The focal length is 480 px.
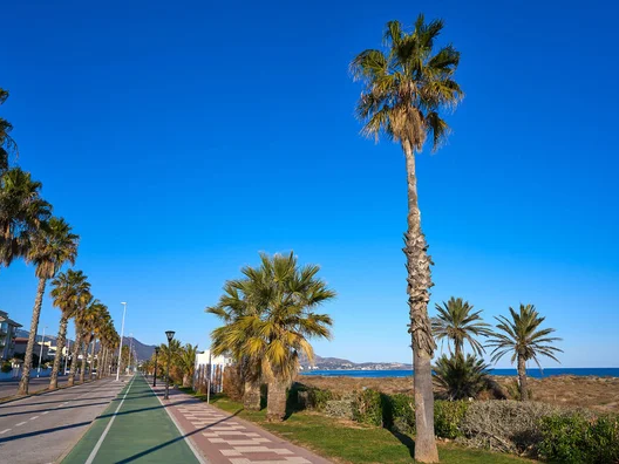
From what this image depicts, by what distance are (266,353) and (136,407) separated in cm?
1178

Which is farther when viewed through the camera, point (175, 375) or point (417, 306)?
point (175, 375)

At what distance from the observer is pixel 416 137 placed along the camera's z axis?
14.3 metres

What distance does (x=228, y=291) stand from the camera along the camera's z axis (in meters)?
25.3

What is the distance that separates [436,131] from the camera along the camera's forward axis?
15.5m

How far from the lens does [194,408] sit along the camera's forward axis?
90.9 feet

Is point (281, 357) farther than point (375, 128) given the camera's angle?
Yes

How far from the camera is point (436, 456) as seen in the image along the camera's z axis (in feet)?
38.5

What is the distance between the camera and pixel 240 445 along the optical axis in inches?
573

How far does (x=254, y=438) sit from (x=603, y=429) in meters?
10.2

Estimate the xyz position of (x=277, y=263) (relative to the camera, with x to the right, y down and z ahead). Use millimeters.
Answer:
(-1467, 1416, 21914)

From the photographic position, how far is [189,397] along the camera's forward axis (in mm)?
37328

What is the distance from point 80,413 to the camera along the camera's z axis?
2376 cm

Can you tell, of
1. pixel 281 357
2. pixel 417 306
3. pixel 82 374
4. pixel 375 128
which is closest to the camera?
pixel 417 306

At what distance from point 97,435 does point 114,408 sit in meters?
11.5

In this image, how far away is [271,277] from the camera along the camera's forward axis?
73.0 ft

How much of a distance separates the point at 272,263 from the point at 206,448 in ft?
32.3

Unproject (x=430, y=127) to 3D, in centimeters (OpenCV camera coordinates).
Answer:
(391, -338, 1548)

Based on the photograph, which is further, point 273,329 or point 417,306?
point 273,329

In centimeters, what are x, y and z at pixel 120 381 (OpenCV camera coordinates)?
(-2769, 2187, 7045)

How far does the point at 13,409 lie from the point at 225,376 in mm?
14377

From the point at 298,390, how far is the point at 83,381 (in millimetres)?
47992

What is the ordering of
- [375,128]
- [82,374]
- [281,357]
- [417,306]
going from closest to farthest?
[417,306] → [375,128] → [281,357] → [82,374]
